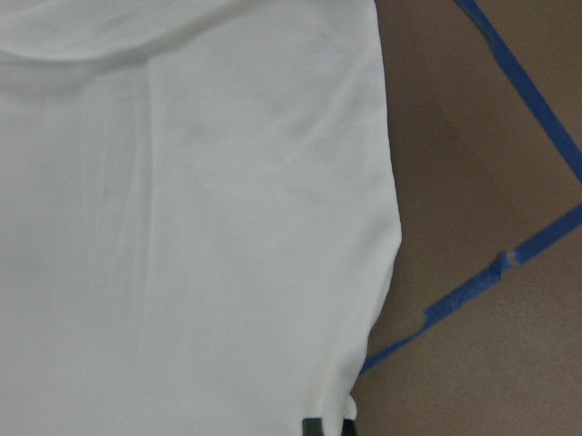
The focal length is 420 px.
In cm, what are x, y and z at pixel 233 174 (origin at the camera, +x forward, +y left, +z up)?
(23.8, 3.3, 2.4)

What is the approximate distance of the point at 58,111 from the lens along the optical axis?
23.9cm

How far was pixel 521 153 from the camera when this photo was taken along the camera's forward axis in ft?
0.774

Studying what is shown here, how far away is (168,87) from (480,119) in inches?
6.98

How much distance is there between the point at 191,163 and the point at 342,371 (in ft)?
0.451

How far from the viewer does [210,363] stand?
0.774 feet

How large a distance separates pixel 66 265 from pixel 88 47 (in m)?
0.125

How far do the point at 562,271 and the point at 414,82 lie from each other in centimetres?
13.5

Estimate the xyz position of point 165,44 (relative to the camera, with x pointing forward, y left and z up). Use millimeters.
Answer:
(239, 72, 98)

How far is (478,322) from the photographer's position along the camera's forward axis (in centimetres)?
23.6

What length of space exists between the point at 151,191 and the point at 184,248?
0.123 feet

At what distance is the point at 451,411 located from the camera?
0.773 ft

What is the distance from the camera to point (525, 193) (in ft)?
0.773

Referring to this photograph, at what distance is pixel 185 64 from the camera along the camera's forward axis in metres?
0.239

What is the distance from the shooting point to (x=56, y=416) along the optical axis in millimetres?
238

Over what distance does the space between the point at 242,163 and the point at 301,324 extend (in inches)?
3.75

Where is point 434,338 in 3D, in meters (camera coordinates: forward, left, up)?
(0.236, -0.080, -0.069)

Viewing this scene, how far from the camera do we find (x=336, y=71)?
0.237 meters
